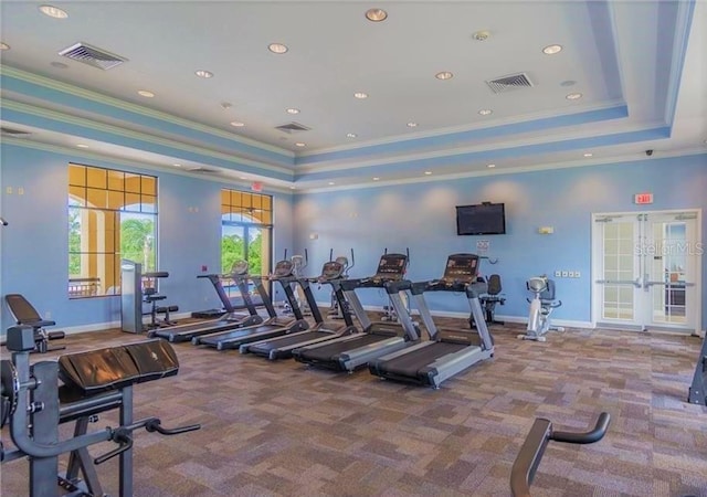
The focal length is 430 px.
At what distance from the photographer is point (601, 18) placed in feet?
13.5

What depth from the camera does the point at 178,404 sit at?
164 inches

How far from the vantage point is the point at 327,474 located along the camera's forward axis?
2877 mm

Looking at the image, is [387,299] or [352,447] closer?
[352,447]

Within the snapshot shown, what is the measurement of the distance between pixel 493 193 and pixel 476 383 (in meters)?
5.23

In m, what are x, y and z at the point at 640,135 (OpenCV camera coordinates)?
(4.48, -1.77, 6.76)

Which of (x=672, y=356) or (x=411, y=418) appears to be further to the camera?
(x=672, y=356)

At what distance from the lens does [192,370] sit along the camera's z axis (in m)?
5.36

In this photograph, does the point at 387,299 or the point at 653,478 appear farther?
the point at 387,299

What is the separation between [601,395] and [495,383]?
1.02 meters

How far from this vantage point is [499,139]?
7.63 metres

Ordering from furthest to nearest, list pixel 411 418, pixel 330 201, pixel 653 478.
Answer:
pixel 330 201
pixel 411 418
pixel 653 478

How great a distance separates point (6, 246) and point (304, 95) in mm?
5125

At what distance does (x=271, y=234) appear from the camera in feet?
37.5

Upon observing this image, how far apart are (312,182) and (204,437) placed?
7848mm

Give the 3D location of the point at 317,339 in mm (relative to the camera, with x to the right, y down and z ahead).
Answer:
(-544, 1382, 6559)

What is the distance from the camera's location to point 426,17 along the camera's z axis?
13.7 feet

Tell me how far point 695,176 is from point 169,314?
10006 mm

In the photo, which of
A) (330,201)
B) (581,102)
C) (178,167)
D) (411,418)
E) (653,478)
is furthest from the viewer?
(330,201)

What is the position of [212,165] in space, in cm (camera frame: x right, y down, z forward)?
(-280, -166, 859)

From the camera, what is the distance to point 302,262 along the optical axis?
9.31 meters

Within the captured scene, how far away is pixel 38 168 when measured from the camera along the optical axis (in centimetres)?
700

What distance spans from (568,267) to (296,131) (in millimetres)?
5788
